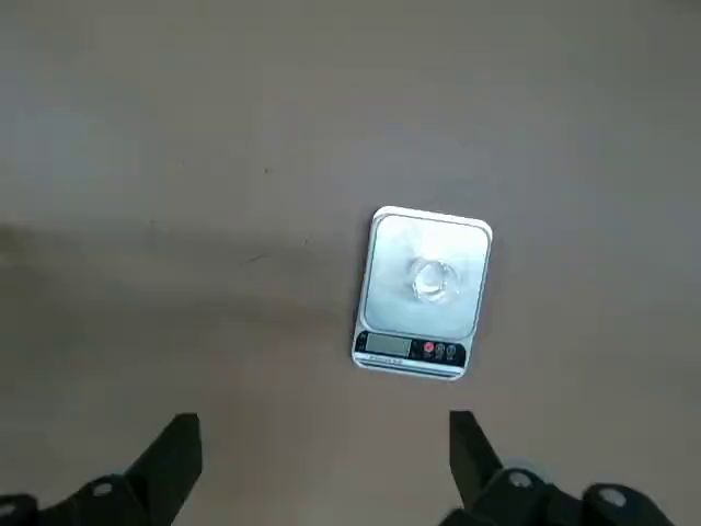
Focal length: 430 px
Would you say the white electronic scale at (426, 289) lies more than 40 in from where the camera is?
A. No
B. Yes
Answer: A
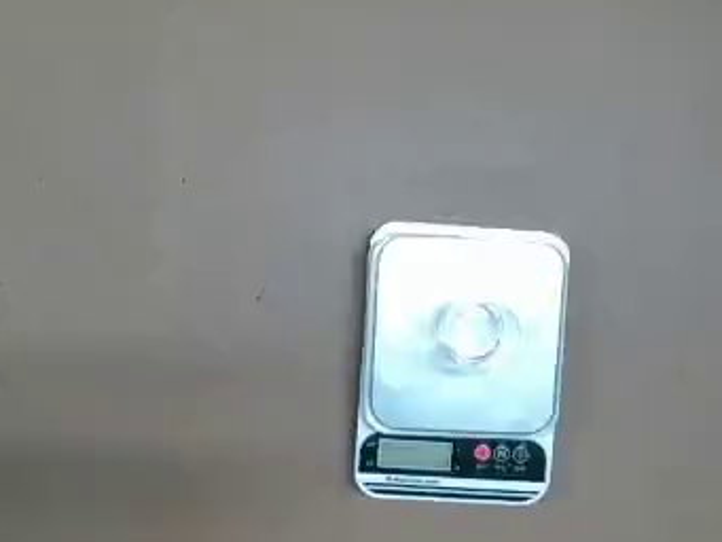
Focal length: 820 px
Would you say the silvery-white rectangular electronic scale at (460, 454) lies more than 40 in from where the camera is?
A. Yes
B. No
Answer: B
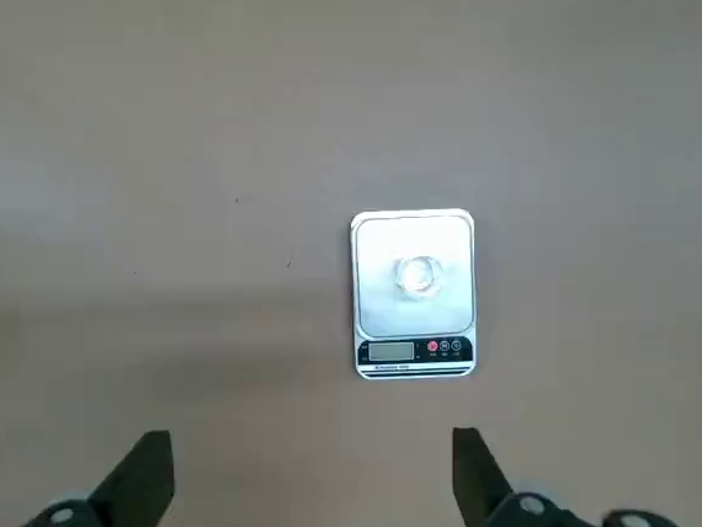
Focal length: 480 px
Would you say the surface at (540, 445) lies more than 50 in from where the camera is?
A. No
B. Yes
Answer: A
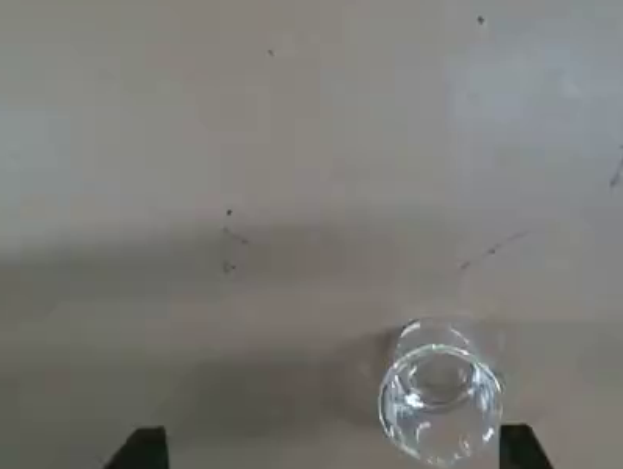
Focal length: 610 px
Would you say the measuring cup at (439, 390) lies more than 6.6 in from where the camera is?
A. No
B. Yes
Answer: B
